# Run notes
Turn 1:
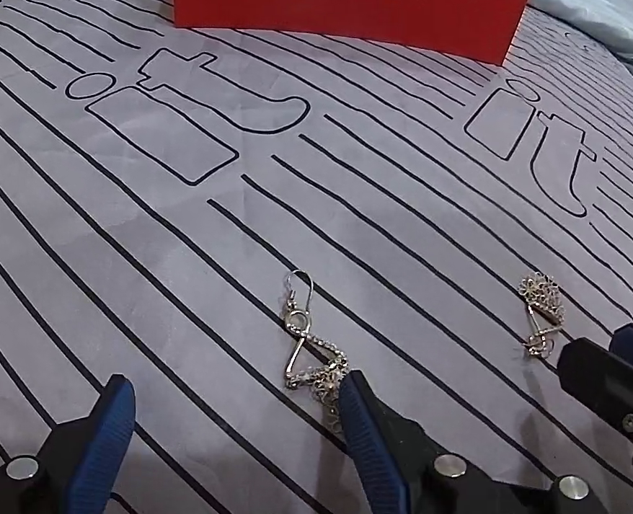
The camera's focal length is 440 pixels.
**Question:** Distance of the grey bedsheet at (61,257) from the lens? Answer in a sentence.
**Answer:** In this image, the depth of the grey bedsheet at (61,257) is roughly 13.6 centimeters.

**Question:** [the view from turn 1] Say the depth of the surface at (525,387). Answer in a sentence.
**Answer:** The distance between the lens and the surface at (525,387) is 14.3 centimeters.

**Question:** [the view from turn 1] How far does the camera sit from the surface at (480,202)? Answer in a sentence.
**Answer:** Along the camera's viewing axis, the surface at (480,202) is 19.0 centimeters out.

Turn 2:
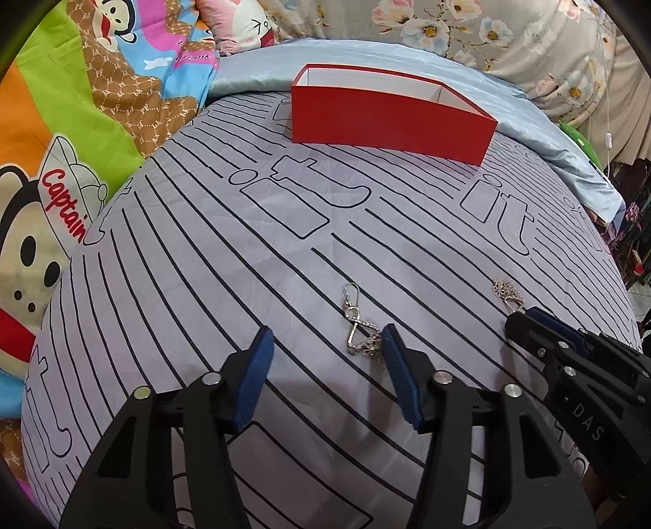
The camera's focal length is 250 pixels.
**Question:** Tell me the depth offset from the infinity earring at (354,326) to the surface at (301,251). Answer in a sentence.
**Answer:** With the infinity earring at (354,326) set to zero depth, the surface at (301,251) sits at 2.6 centimeters.

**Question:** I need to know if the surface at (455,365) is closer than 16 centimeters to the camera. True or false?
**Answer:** True.

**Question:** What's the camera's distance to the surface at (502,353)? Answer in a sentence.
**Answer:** Measured from the camera, the surface at (502,353) is 12.0 centimeters away.

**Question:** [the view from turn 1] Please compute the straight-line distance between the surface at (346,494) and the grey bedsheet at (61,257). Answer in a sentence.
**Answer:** Between the surface at (346,494) and the grey bedsheet at (61,257), the distance is 12.1 centimeters.

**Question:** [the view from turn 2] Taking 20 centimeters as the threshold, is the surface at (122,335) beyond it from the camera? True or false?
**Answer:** False.

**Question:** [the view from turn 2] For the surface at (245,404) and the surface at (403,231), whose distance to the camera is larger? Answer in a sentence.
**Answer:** Between the surface at (245,404) and the surface at (403,231), the one lying at greater depth is the surface at (403,231).

